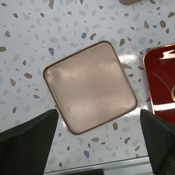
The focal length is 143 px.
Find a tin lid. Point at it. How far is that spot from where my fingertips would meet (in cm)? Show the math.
Where the fingertips would meet: pixel (98, 112), depth ≈ 14.8 cm
Tin lid: pixel (91, 85), depth ≈ 35.2 cm
Ahead = object depth − fingertip depth = 35.2 − 14.8 = 20.4 cm
Right of the fingertips ≈ -2.9 cm
Down from the fingertips ≈ -3.1 cm
Distance = √(ahead² + right² + down²) = √(20.4² + (-2.9)² + (-3.1)²) = 20.8 cm
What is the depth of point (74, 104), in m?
0.354
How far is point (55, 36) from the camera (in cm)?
34.8
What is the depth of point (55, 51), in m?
0.349
